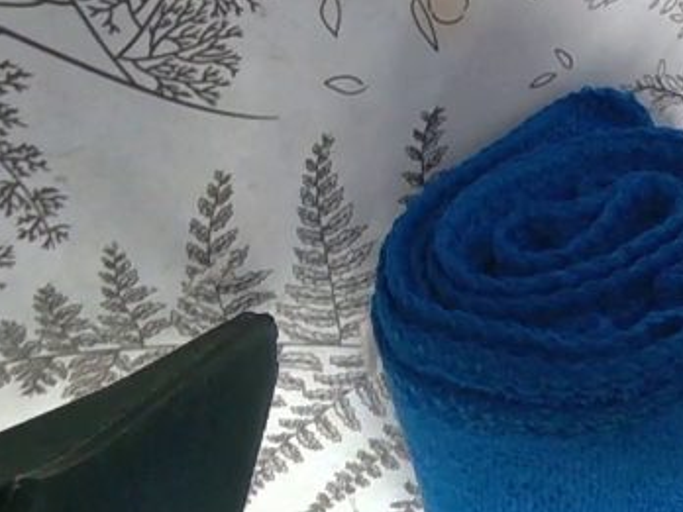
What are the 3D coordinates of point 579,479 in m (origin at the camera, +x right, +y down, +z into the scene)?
(0.036, 0.034, 0.124)

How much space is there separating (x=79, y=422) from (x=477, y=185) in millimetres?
71

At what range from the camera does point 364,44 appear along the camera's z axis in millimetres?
136

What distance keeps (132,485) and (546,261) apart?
0.07m

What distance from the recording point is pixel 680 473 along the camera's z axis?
0.13m

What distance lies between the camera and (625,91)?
15.3 centimetres

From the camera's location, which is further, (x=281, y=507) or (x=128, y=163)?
(x=281, y=507)

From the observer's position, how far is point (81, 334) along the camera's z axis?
15.2 centimetres

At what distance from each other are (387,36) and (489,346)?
2.08 inches

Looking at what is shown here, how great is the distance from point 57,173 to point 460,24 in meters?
0.07

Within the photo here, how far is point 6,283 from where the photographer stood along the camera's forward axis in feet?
0.47

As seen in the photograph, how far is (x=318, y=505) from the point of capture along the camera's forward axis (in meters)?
0.19

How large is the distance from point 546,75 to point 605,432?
6.6 cm

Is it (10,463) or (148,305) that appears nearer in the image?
(10,463)

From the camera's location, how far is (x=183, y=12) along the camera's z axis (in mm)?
127

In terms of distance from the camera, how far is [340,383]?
0.571ft

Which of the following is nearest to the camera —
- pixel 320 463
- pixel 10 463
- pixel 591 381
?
pixel 10 463

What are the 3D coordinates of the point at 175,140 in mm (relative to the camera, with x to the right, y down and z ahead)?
(-25, -18, 137)

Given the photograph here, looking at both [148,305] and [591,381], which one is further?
[148,305]

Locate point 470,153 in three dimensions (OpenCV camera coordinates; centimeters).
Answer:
(2.4, -1.9, 15.3)

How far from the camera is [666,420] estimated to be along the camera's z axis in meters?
0.12

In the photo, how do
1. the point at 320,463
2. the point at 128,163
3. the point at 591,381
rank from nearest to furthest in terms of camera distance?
the point at 591,381
the point at 128,163
the point at 320,463
